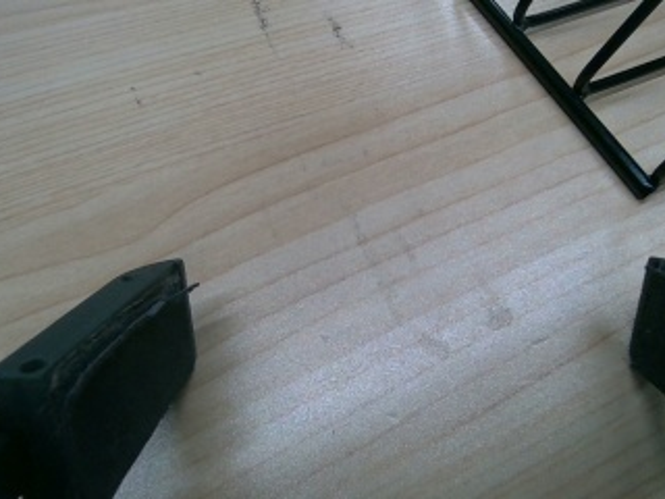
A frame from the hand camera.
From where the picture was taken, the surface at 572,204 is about 11 cm away.
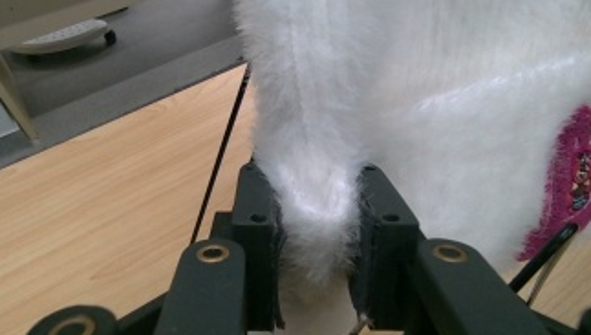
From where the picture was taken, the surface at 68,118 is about 137 cm away.
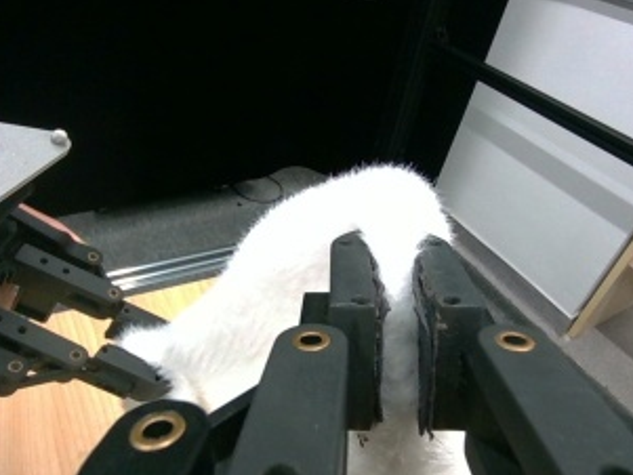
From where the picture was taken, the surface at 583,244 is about 130 cm away.
